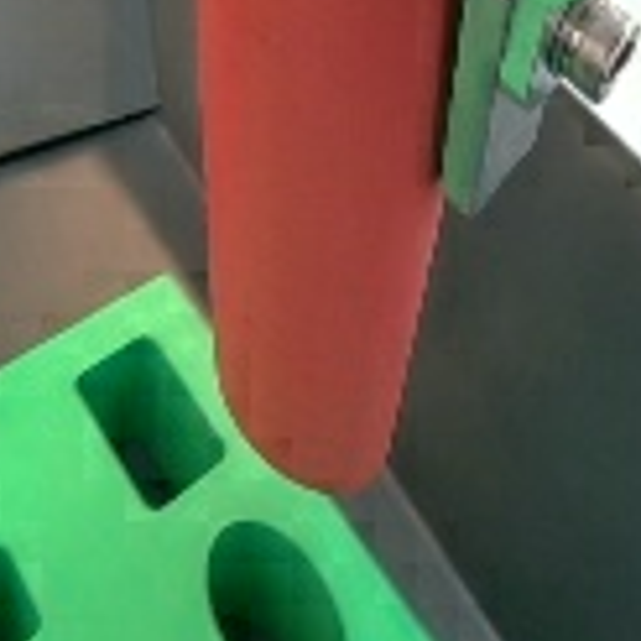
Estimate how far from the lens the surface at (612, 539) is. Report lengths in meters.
0.309 meters.
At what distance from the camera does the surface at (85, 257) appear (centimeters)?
39.8 centimeters.
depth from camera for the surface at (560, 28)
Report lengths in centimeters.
10.6 centimeters.
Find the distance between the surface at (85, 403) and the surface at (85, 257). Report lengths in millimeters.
98 millimeters.
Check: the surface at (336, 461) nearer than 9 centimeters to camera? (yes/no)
No.
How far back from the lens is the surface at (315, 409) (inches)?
7.1 inches.
